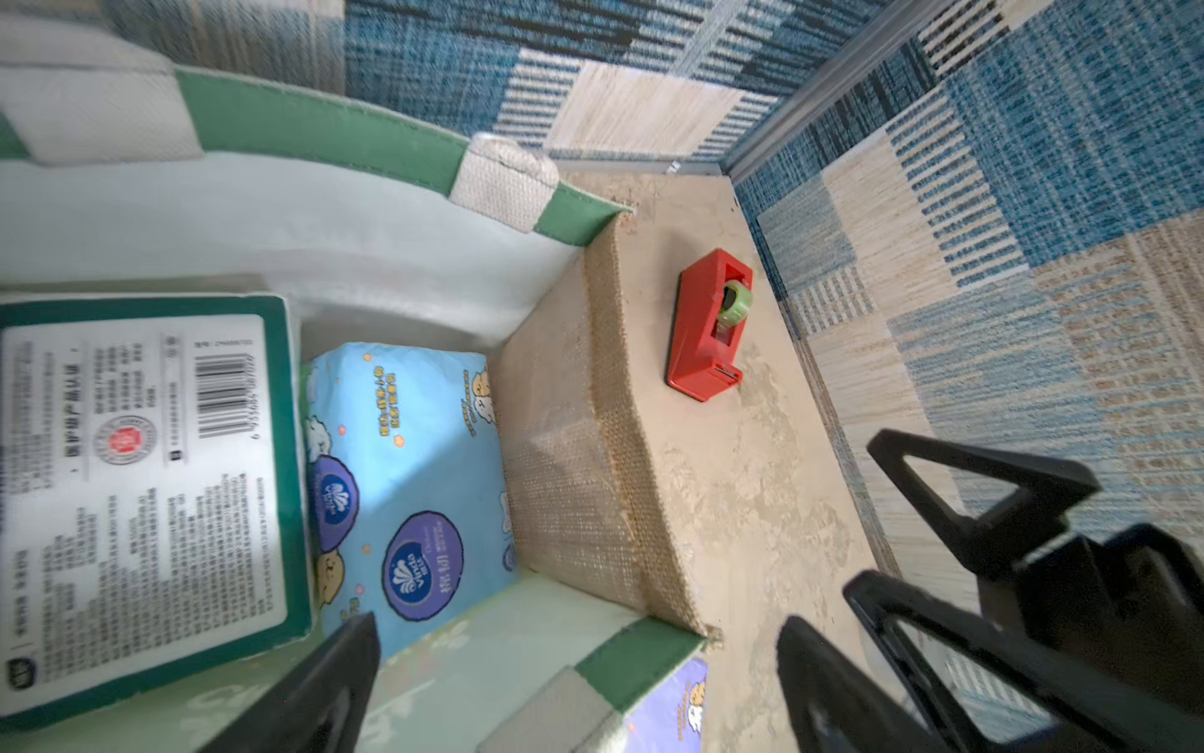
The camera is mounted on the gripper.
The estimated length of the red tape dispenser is 6.6 inches.
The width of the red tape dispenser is 3.0 inches.
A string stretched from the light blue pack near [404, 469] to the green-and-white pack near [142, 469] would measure 3.6 inches.
